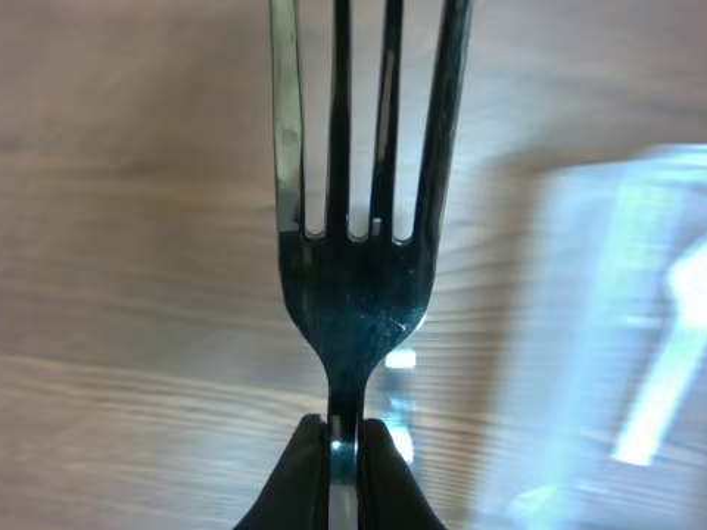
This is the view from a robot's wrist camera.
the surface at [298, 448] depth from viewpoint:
3.0 inches
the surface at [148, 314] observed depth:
11.0 inches
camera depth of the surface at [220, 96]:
10.1 inches
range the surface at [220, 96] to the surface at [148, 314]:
5.2 inches
